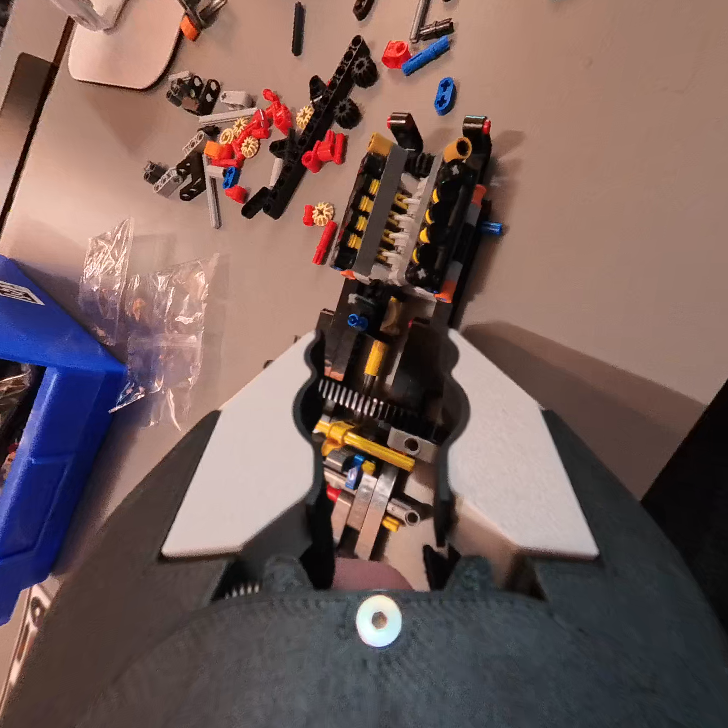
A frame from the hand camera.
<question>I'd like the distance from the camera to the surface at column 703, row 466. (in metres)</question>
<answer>~0.152 m</answer>
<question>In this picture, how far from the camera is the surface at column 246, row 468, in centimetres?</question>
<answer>~7.7 cm</answer>
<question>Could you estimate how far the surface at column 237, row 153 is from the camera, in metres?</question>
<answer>~0.236 m</answer>
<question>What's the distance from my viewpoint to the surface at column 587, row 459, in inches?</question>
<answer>~3.0 in</answer>
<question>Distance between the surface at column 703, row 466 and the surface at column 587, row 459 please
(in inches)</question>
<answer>~5.2 in</answer>
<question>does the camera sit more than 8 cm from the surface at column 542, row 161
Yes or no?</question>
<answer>Yes</answer>
